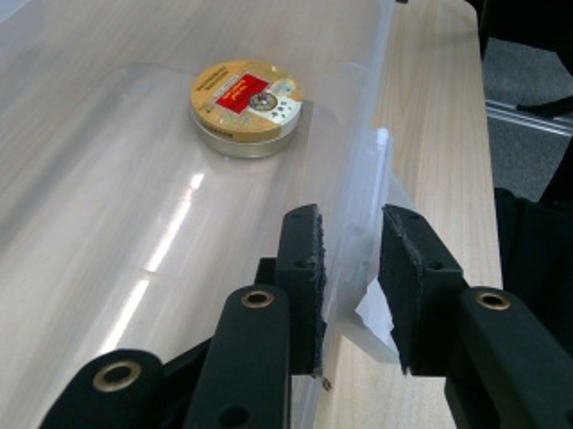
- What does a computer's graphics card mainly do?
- It processes and renders the images shown on the screen.
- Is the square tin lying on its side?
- No, the tin is round and lying flat.
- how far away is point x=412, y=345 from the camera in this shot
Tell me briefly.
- Approximately 7.5 cm.
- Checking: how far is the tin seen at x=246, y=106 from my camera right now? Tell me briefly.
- 24.1 cm, roughly.
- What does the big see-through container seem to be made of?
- Clear plastic.
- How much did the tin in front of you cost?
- I can't tell what the tin cost from a photo.
